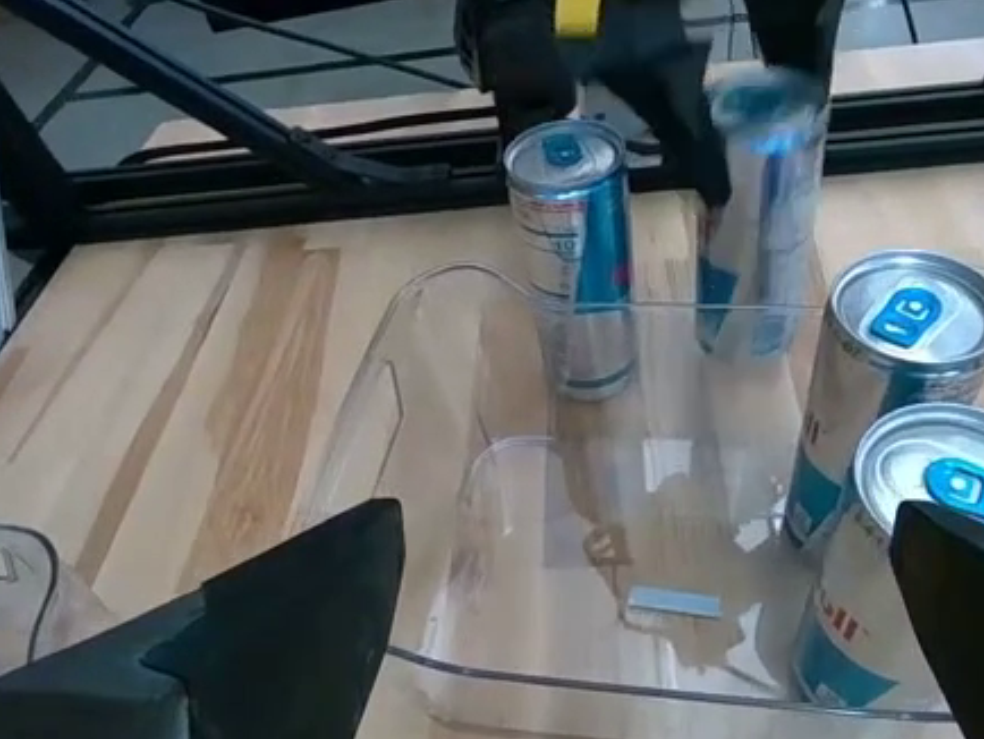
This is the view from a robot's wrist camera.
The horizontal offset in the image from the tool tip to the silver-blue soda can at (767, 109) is 65 millimetres to the right.
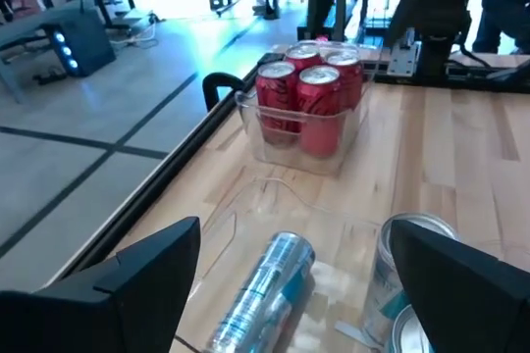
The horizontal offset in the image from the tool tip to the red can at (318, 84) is 57 millimetres to the right.
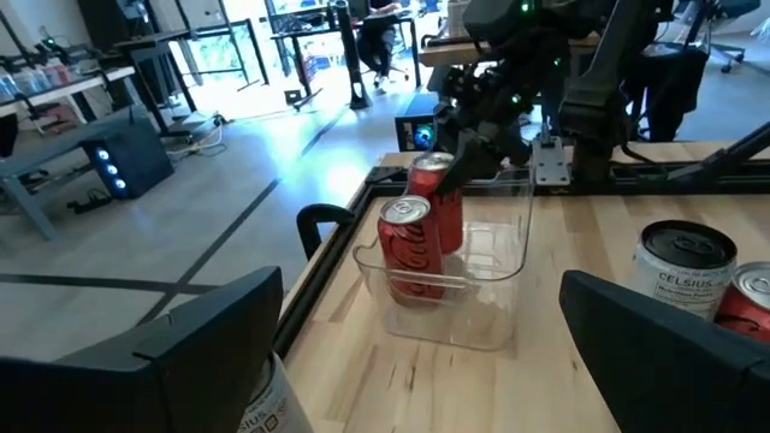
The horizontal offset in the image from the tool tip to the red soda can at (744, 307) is 232 millimetres to the right.
